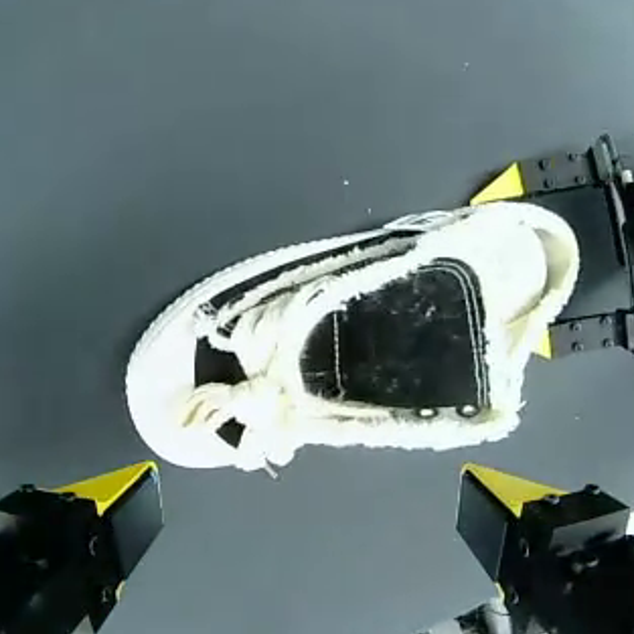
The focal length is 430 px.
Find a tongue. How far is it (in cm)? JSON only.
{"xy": [404, 345], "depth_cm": 16.0}
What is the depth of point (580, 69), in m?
0.25
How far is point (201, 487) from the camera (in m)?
0.25
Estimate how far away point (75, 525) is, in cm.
6.8
